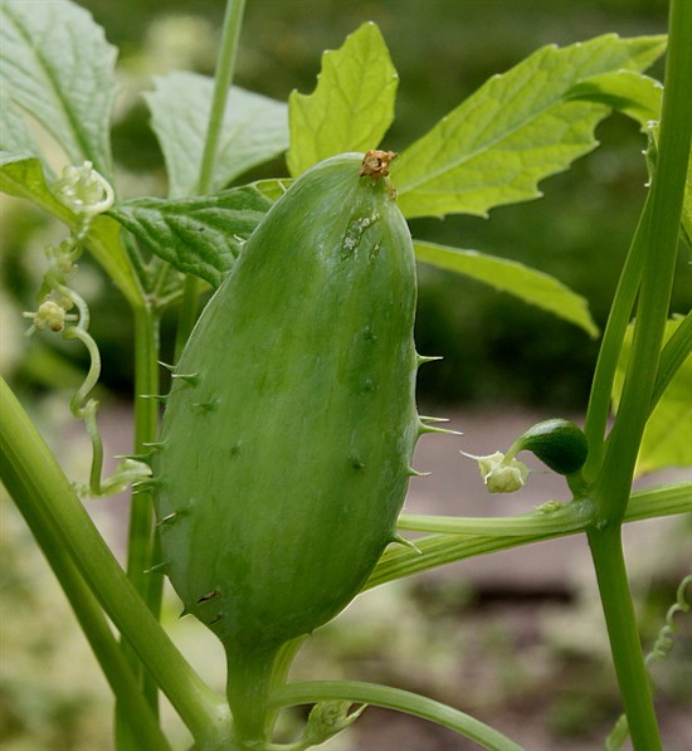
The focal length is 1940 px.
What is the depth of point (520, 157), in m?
0.366
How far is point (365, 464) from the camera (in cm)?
26.3
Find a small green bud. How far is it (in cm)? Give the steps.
Position in the image: (555, 445)
Edges: (517, 438), (588, 453)
Apparent size = sqrt((588 - 517)**2 + (453 - 438)**2) = 73 px
Real size ~ 1.0 cm
Distance = focal length * real size / apparent size = 1940 * 1.0 / 73 = 26.6 cm
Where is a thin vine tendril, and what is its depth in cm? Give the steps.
Position in the image: (64, 301)
Edges: (67, 167), (100, 495)
Apparent size = sqrt((100 - 67)**2 + (495 - 167)**2) = 330 px
Real size ~ 5.3 cm
Distance = focal length * real size / apparent size = 1940 * 5.3 / 330 = 31.2 cm
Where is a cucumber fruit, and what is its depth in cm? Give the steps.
Position in the image: (295, 424)
Edges: (239, 731), (355, 157)
Apparent size = sqrt((355 - 239)**2 + (731 - 157)**2) = 586 px
Real size ~ 8.0 cm
Distance = focal length * real size / apparent size = 1940 * 8.0 / 586 = 26.5 cm
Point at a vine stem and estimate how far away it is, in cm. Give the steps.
Position in the image: (142, 500)
Edges: (123, 749), (146, 307)
Apparent size = sqrt((146 - 123)**2 + (749 - 307)**2) = 443 px
Real size ~ 7.3 cm
Distance = focal length * real size / apparent size = 1940 * 7.3 / 443 = 32.0 cm
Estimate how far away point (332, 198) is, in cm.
26.6
